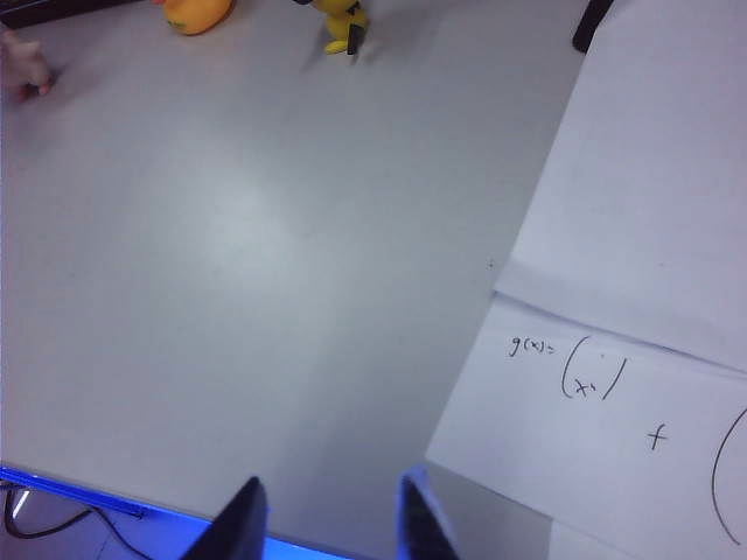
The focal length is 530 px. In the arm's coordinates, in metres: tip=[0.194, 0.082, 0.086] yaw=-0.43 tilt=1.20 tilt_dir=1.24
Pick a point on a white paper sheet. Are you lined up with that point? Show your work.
White paper sheet: pixel (630, 349)
Going straight down, the gripper lands at: (411, 554)
Error right in the picture: about 0.071 m
Error up in the picture: about 0.056 m
Picture right, in the arm's axes = (cos(yaw), sin(yaw)) = (cos(-0.43), sin(-0.43)) = (0.909, -0.417)
Picture up, in the arm's axes = (-sin(yaw), cos(yaw)) = (0.417, 0.909)
Move = error right * picture right + error up * picture up = 0.071 * (0.909, -0.417) + 0.056 * (0.417, 0.909) = (0.088, 0.021) m
Target = tip + move = (0.194, 0.082) + (0.088, 0.021) = (0.282, 0.103) m
Distance to move = sqrt(0.088^2 + 0.021^2) = 0.090 m
Lined up (within 0.02 m)? 0.090 >= 0.02, so no
